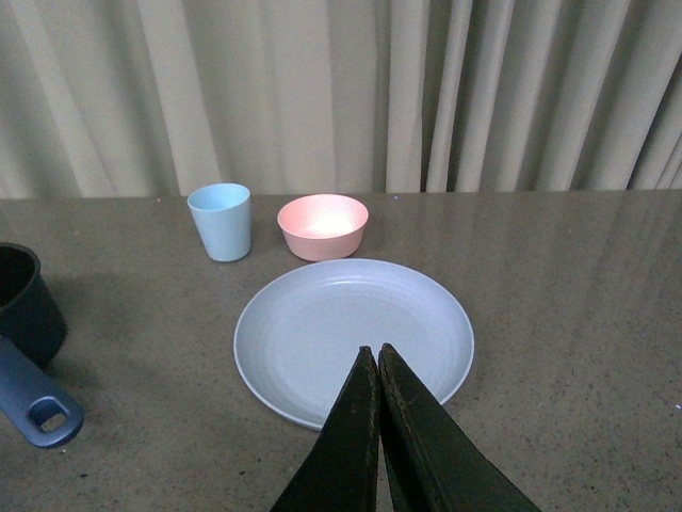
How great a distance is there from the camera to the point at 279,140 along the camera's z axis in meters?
0.678

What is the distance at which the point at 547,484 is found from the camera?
30.4cm

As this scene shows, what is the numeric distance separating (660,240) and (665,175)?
0.598ft

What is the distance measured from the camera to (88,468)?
32.0 cm

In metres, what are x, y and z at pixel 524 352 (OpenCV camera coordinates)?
(0.178, 0.089, 0.410)

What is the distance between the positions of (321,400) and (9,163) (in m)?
0.684

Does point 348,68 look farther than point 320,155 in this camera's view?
No

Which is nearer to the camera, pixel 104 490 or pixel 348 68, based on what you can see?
pixel 104 490

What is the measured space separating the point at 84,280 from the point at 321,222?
1.018ft

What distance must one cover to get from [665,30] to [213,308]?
2.237ft

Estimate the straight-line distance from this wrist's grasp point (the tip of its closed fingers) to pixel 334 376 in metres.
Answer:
0.291

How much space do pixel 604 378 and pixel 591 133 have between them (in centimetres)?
45.1

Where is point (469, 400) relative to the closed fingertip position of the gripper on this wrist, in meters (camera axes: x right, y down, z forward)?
(0.102, 0.098, 0.264)

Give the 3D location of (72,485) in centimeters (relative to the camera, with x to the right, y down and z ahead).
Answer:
(-19.7, 16.5, 30.9)

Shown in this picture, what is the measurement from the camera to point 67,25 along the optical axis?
56.7 cm

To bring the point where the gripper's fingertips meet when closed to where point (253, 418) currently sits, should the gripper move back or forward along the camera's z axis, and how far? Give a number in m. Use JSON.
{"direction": "forward", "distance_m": 0.251}

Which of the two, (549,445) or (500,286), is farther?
(500,286)

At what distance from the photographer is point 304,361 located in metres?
0.394

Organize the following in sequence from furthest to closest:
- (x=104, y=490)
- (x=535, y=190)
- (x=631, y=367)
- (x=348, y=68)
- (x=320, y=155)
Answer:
1. (x=535, y=190)
2. (x=320, y=155)
3. (x=348, y=68)
4. (x=631, y=367)
5. (x=104, y=490)

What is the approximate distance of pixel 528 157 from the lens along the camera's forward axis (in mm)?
709

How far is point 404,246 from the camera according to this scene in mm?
572

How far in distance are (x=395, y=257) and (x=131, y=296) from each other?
0.323 m

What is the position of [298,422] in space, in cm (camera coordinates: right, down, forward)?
(-3.2, 12.2, 31.8)

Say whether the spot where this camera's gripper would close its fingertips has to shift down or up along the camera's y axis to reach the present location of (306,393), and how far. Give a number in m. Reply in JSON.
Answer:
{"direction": "down", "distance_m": 0.091}

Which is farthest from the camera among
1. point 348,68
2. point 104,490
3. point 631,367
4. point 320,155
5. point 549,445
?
point 320,155

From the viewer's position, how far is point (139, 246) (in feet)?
1.910

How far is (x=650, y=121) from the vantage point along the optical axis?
632mm
